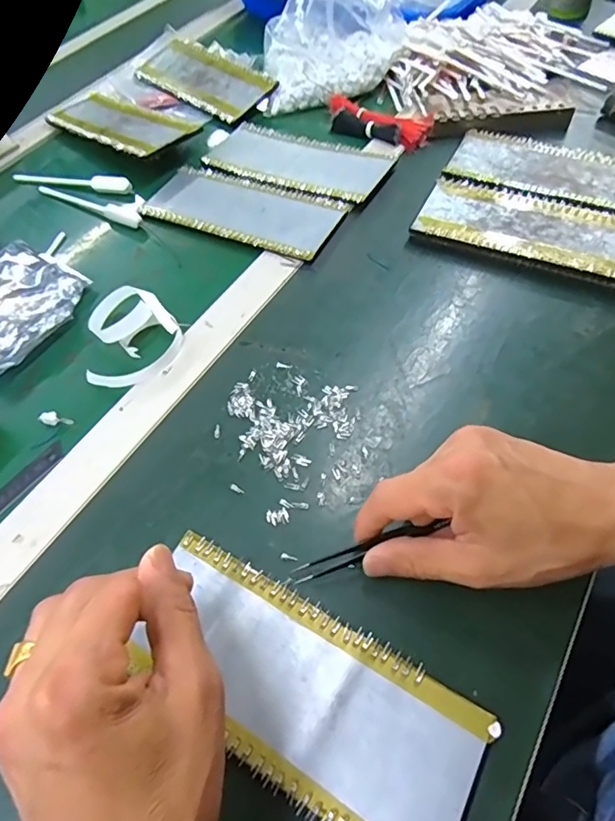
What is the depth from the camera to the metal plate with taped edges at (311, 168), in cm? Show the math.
Edge pixels: (215, 146), (380, 184)
Actual size parallel to the image plane ~ 18.1 cm
Size in the image = sqrt((380 - 215)**2 + (184 - 146)**2) = 169 px
Focal length ~ 510 px
Depth = focal length * actual size / size in the image = 510 * 18.1 / 169 = 54.6 cm
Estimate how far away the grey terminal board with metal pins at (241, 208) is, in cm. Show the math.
Edge pixels: (159, 189), (329, 237)
Actual size parallel to the image plane ~ 17.6 cm
Size in the image = sqrt((329 - 159)**2 + (237 - 189)**2) = 177 px
Depth = focal length * actual size / size in the image = 510 * 17.6 / 177 = 50.7 cm
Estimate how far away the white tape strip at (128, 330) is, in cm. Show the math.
Edge pixels: (129, 285), (129, 387)
Actual size parallel to the image plane ~ 8.3 cm
Size in the image = 387 - 285 = 102 px
Depth = focal length * actual size / size in the image = 510 * 8.3 / 102 = 41.5 cm
